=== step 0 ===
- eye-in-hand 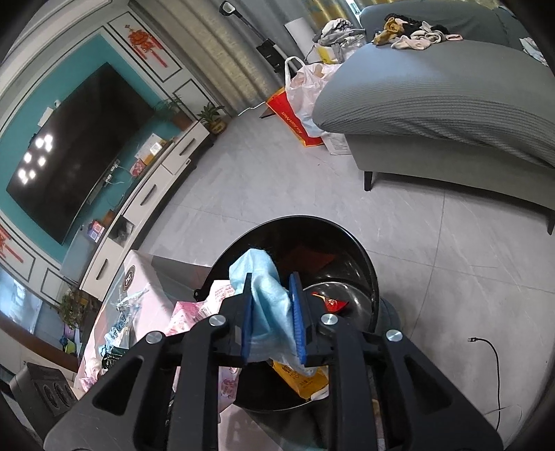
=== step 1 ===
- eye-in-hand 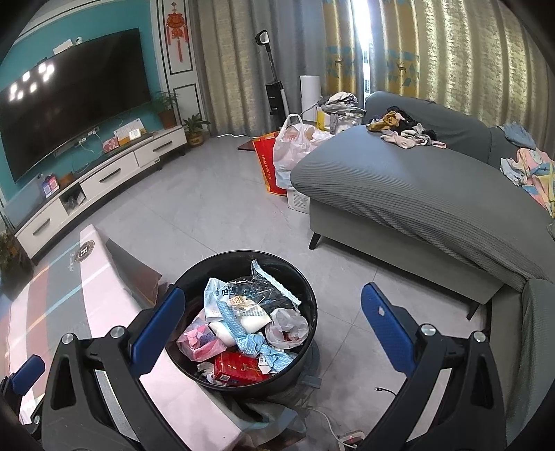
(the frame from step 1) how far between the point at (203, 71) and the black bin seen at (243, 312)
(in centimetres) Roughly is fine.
roughly 274 cm
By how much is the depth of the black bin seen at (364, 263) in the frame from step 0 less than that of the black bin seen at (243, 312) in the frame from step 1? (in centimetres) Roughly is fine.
13 cm
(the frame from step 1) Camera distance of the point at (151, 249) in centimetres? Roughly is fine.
roughly 99 cm
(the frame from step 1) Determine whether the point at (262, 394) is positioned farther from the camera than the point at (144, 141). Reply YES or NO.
NO
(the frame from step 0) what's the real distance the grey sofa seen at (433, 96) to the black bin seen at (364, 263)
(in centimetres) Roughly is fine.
roughly 38 cm
